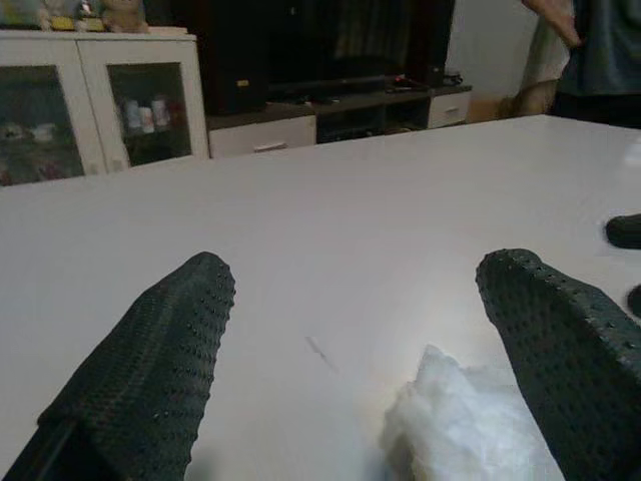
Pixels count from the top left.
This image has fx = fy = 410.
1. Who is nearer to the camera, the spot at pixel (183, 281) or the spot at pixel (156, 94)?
The spot at pixel (183, 281), by the look of it.
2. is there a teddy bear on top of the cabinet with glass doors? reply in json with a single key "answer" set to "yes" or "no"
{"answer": "yes"}
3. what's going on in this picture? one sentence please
black textured gripper fingers reach over a white table with a crumpled white wad on it, with cabinets, a tv and part of a person in the background.
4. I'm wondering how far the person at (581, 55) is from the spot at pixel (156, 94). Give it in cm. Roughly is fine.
Somewhere around 116 centimeters.
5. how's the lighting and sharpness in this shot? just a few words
dim, a bit soft and grainy
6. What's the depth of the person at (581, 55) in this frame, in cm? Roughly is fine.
That's 111 centimeters.
